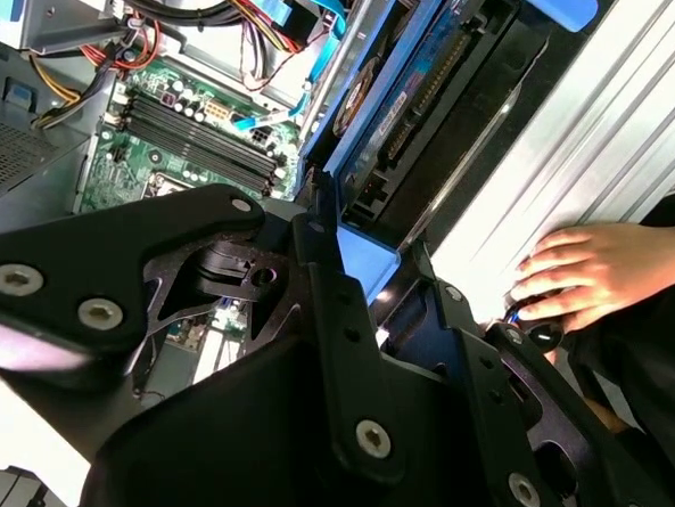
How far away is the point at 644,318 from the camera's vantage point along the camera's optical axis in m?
0.622

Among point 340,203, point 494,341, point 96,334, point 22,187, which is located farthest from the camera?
point 22,187

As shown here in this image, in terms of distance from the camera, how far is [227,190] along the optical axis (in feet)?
0.354

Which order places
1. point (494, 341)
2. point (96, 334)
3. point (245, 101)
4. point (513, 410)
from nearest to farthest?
1. point (96, 334)
2. point (513, 410)
3. point (494, 341)
4. point (245, 101)

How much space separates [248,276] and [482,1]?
0.294 feet

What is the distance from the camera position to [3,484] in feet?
4.327

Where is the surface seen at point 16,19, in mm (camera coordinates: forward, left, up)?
(216, 156, 113)

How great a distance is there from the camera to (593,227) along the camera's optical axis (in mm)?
455

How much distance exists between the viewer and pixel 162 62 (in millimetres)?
365

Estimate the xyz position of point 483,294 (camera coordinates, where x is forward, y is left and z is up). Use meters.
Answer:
(0.508, -0.165, -0.046)

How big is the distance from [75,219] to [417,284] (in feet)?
0.287

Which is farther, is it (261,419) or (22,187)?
(22,187)

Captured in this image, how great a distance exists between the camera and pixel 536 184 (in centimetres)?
44.1

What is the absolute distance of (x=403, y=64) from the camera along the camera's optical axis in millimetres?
130

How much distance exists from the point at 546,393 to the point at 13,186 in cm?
34.2

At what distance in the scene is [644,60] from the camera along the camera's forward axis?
0.383 meters

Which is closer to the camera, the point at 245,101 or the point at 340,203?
the point at 340,203

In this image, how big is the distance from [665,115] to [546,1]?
40.2 centimetres

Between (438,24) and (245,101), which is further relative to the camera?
(245,101)

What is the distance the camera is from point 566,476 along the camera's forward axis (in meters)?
0.096

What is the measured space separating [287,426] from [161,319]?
0.143 ft

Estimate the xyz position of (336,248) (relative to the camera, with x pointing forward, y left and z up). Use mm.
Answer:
(110, 0, 1)

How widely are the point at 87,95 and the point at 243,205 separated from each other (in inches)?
13.08
